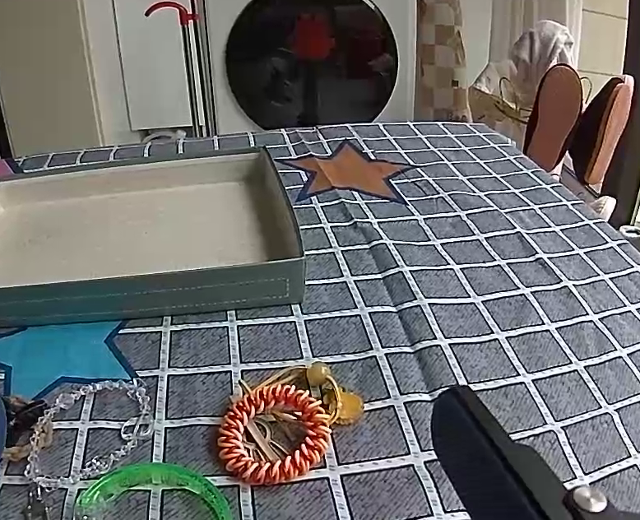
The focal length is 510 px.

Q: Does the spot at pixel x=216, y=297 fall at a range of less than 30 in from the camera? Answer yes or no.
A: Yes
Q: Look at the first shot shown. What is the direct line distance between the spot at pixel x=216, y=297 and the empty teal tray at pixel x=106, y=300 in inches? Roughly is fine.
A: About 3 in
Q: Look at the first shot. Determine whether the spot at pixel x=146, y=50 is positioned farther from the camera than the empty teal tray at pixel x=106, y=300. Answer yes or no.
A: Yes
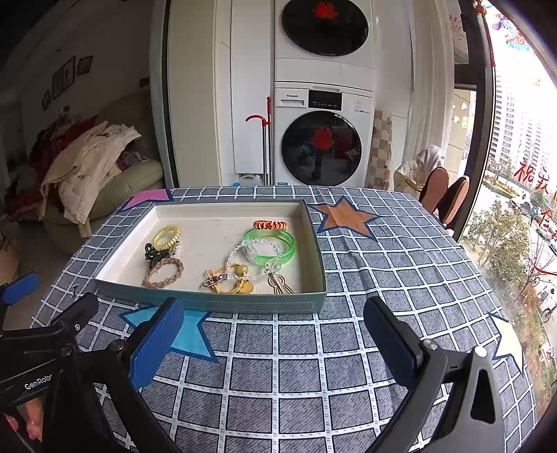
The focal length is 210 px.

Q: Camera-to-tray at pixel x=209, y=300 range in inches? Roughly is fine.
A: About 8 in
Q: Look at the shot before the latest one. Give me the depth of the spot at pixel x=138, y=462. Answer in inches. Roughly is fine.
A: About 9 in
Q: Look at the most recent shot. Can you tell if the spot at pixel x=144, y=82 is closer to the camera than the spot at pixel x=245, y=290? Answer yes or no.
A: No
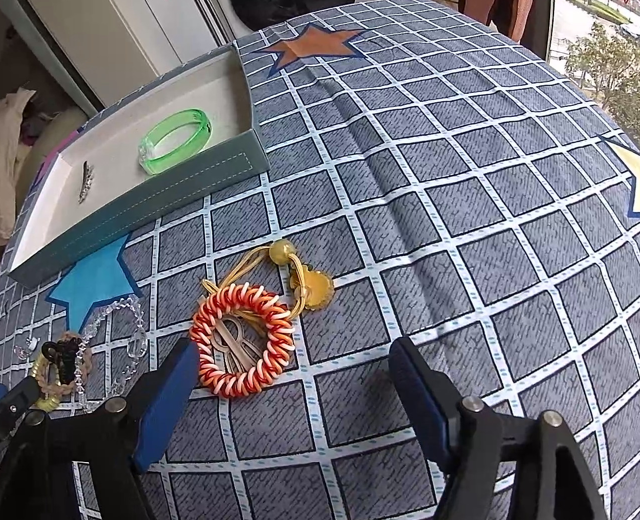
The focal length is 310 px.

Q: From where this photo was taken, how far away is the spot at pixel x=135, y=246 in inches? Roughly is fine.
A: About 8 in
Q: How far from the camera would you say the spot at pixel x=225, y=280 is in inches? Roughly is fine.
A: About 6 in
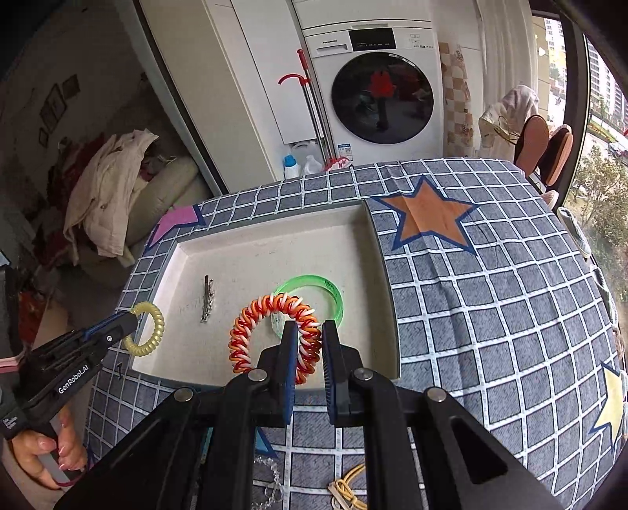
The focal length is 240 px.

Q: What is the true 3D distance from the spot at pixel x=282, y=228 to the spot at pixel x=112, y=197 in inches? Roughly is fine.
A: About 38 in
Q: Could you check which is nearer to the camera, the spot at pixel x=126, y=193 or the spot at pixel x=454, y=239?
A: The spot at pixel x=454, y=239
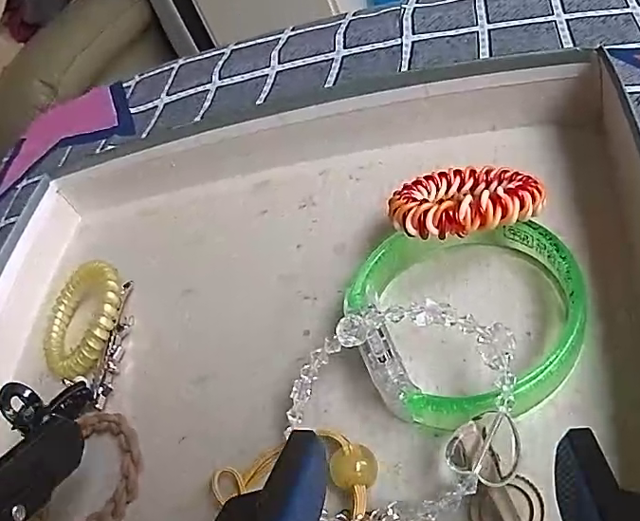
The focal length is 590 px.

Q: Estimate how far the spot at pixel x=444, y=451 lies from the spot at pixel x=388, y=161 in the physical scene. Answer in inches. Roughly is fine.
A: About 5 in
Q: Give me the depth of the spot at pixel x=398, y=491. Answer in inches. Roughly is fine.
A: About 6 in
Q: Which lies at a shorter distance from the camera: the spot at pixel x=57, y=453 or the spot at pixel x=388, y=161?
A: The spot at pixel x=57, y=453
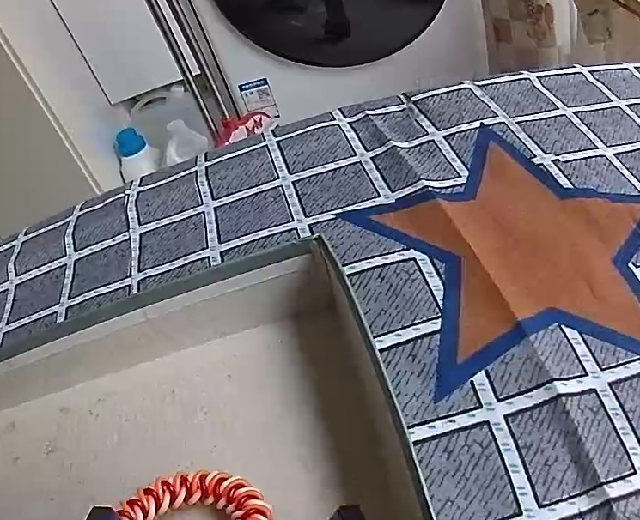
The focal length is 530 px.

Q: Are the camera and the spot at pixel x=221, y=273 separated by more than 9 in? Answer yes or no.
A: No
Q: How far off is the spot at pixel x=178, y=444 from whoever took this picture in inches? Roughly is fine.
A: About 7 in
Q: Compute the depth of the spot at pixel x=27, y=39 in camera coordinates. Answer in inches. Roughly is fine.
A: About 31 in
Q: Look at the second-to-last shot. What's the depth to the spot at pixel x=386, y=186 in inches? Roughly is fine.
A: About 9 in
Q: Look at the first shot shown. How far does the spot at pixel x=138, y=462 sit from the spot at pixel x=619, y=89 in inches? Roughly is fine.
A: About 43 in
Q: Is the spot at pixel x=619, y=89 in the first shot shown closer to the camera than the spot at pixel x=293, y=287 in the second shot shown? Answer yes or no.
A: No
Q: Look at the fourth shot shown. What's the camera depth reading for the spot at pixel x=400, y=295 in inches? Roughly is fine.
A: About 9 in
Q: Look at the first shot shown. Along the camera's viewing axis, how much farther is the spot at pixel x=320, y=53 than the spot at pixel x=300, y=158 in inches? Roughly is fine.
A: About 31 in
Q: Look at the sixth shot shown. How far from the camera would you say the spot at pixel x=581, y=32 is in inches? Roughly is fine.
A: About 32 in
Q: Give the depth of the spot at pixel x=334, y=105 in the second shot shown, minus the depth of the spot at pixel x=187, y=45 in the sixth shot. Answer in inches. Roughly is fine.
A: 6 in
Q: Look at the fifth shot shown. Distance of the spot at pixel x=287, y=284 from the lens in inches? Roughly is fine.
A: About 9 in
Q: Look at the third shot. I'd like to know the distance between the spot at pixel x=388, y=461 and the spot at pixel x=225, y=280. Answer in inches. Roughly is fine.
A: About 5 in
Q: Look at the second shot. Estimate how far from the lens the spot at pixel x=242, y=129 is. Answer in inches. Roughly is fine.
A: About 48 in
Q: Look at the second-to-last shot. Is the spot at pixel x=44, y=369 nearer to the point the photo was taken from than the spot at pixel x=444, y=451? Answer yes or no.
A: No
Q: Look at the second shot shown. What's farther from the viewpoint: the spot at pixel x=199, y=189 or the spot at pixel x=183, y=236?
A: The spot at pixel x=199, y=189
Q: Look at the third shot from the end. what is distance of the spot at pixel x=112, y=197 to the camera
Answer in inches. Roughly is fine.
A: About 30 in
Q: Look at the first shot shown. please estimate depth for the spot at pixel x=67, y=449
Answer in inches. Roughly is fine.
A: About 9 in
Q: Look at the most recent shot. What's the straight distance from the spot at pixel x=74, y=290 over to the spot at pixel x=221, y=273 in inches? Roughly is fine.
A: About 4 in
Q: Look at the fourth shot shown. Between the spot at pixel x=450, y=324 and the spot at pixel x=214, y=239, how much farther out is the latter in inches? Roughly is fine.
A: About 5 in
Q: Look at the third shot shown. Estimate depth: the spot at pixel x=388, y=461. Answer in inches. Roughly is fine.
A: About 4 in
